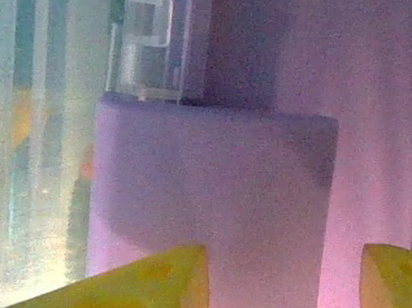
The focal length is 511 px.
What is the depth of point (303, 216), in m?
0.110
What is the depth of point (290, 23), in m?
0.117
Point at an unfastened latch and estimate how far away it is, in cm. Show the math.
Position in the image: (210, 205)
Opposite edges: (90, 209), (324, 234)
Size in pixels = √((324 − 90)² + (234 − 209)²) = 235 px
Physical size ≈ 5.0 cm
Distance = focal length × physical size / size in pixels = 511 × 5.0 / 235 = 10.9 cm
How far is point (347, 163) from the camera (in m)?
0.127
